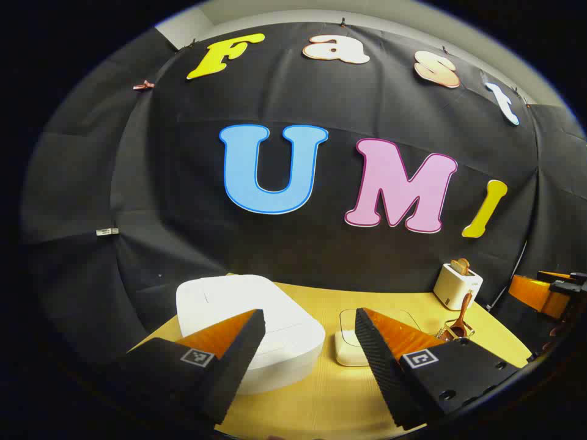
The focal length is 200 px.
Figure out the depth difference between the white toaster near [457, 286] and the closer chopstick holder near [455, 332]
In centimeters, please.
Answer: approx. 23.8 centimeters
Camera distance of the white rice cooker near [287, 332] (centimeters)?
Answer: approx. 25.9 centimeters
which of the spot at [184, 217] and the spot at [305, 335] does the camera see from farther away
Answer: the spot at [184, 217]
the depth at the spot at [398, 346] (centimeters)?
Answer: approx. 7.0 centimeters
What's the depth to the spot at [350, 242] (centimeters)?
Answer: approx. 62.3 centimeters
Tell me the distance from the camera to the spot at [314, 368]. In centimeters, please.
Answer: approx. 33.6 centimeters
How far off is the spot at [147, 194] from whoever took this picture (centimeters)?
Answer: approx. 62.5 centimeters
